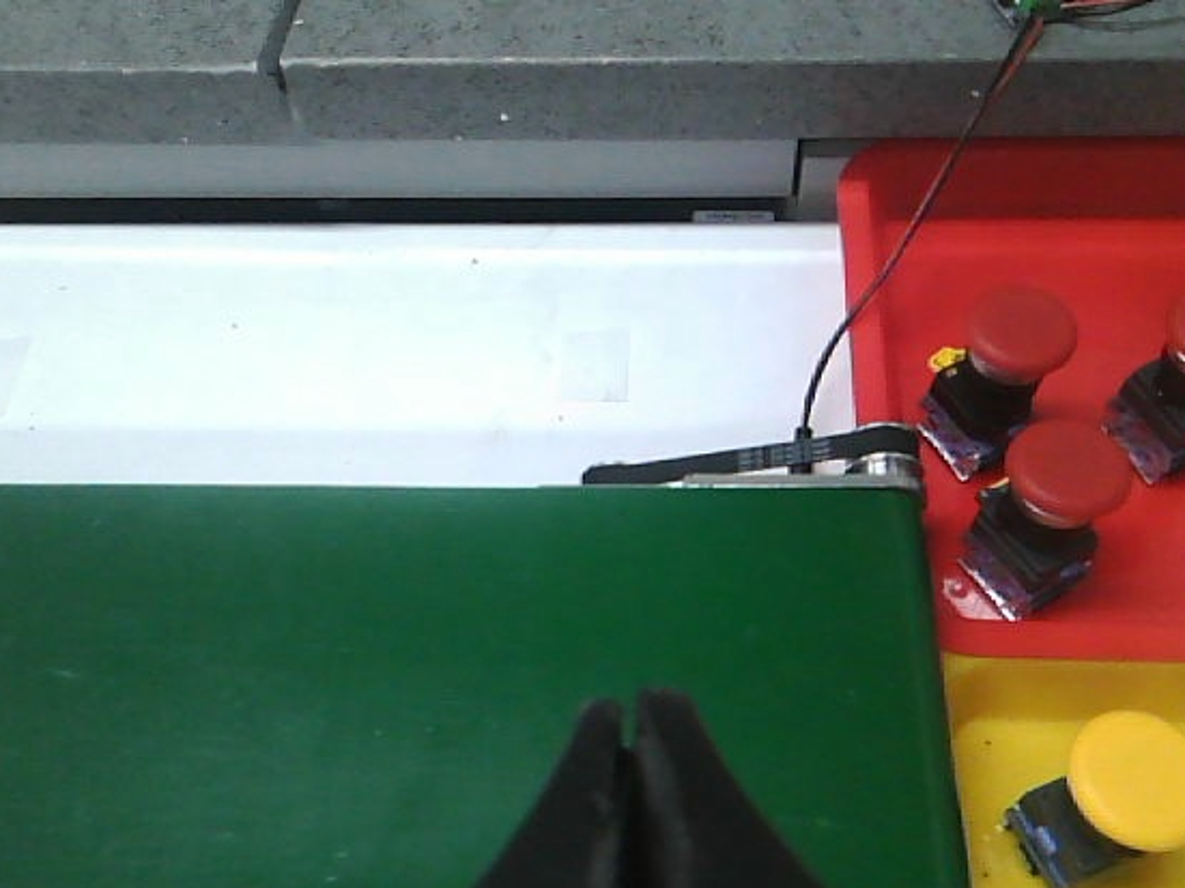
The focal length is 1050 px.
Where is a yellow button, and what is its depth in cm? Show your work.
Position in the image: (1143, 785)
Opposite edges: (1106, 834), (1176, 729)
Size in pixels = √((1176 - 1106)² + (834 - 729)²) = 126 px
Physical size ≈ 3.5 cm
Depth = focal length × physical size / size in pixels = 1050 × 3.5 / 126 = 29.2 cm
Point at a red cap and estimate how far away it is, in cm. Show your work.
Position in the image: (1067, 471)
Opposite edges: (1036, 425), (1098, 518)
Size in pixels = √((1098 - 1036)² + (518 - 425)²) = 112 px
Physical size ≈ 3.5 cm
Depth = focal length × physical size / size in pixels = 1050 × 3.5 / 112 = 32.8 cm
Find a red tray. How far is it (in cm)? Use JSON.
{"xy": [1110, 224], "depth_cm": 48.2}
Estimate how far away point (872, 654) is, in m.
0.310
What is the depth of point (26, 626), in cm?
33.3
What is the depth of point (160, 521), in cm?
35.0
